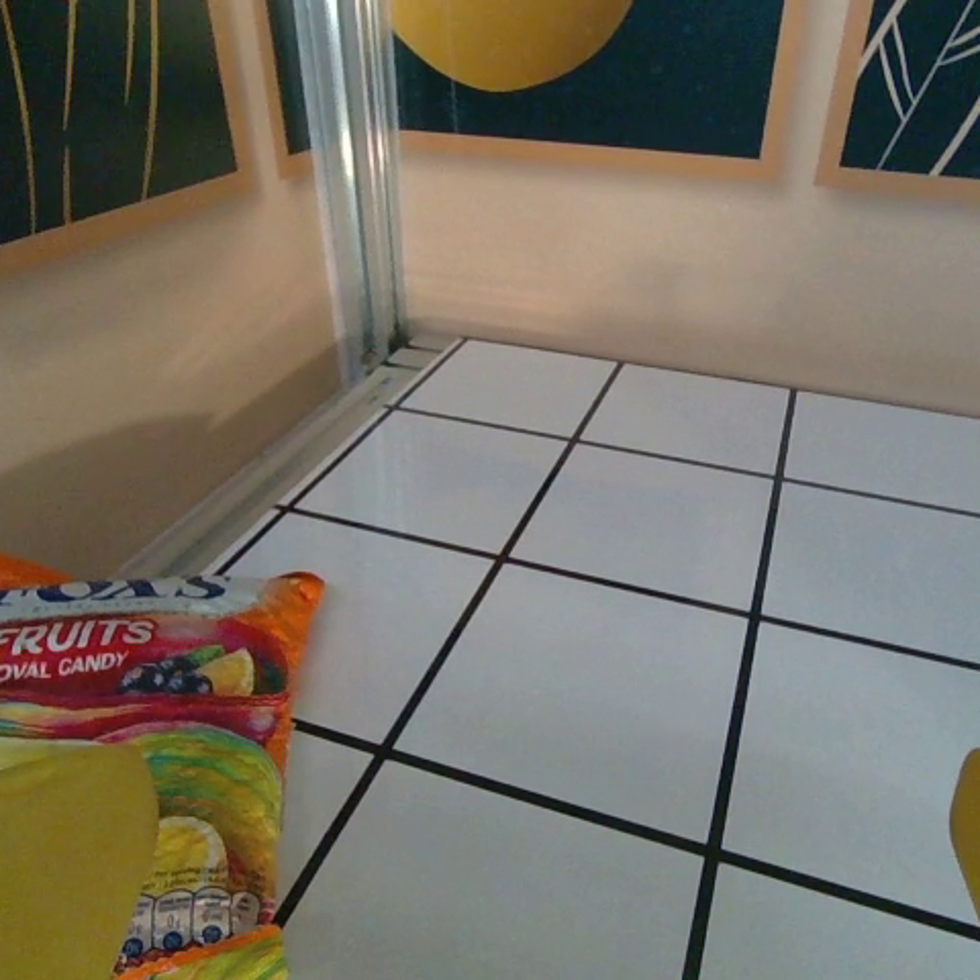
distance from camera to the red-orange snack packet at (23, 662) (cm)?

22.1

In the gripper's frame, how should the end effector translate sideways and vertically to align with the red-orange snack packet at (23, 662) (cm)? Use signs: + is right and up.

-14.5, -6.8

